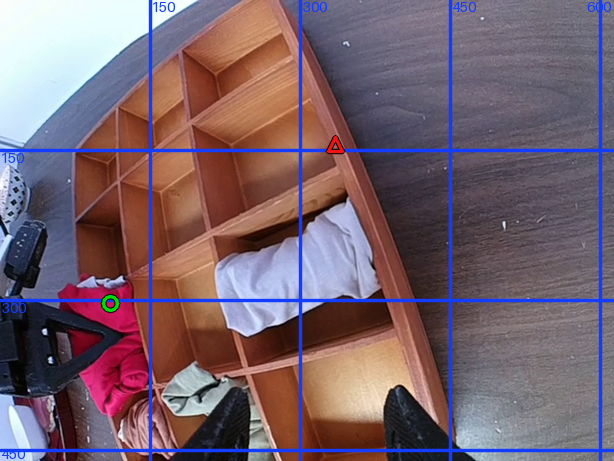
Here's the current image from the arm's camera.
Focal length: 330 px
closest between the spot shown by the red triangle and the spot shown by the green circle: The spot shown by the red triangle.
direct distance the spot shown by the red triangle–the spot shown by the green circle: 19.6 centimetres.
